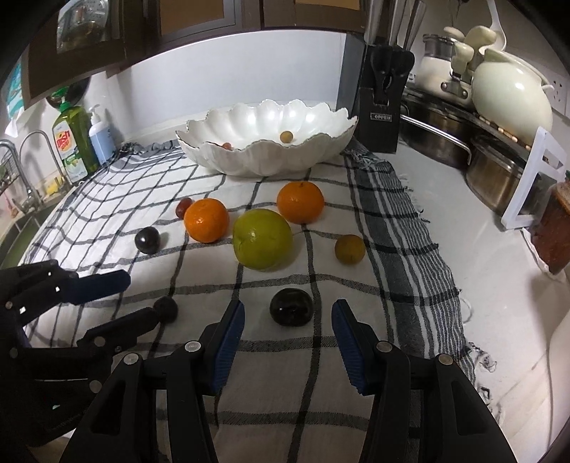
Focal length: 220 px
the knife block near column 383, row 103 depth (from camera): 29.4 cm.
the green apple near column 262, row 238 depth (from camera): 15.4 cm.
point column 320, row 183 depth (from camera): 27.2 cm.
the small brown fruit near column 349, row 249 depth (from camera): 16.9 cm.
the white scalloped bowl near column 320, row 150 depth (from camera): 23.3 cm.
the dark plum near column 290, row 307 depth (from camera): 13.5 cm.
